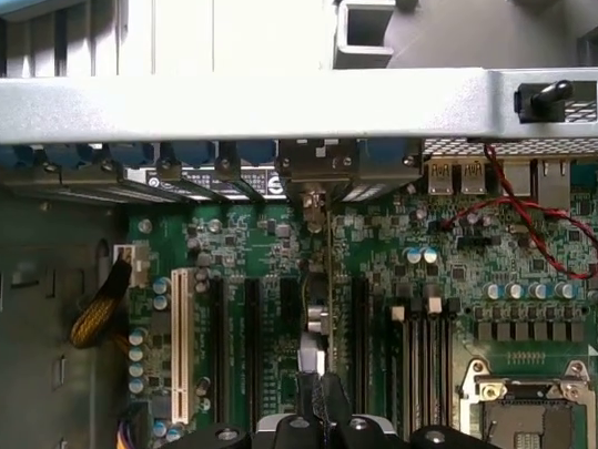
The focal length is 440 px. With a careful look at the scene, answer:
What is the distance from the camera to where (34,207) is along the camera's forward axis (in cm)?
17.8

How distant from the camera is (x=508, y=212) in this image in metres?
0.256

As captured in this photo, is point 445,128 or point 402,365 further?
point 402,365

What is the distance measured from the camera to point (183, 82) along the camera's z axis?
10.6 centimetres

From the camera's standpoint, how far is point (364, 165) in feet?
0.482

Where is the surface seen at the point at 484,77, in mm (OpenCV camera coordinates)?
(45, -36, 106)

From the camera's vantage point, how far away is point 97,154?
0.486ft

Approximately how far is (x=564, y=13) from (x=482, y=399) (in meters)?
0.240

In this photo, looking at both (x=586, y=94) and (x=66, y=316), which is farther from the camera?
(x=66, y=316)

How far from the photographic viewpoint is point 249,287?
0.248 meters

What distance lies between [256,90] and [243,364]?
0.622 ft

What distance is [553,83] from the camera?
4.22 inches

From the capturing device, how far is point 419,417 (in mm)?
252

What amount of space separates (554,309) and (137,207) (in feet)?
0.823

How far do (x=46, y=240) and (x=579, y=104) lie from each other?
0.654ft

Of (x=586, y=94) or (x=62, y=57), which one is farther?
(x=62, y=57)

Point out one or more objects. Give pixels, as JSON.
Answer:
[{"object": "gpu", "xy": [317, 319]}]

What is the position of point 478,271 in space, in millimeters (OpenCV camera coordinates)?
(104, 27, 256)
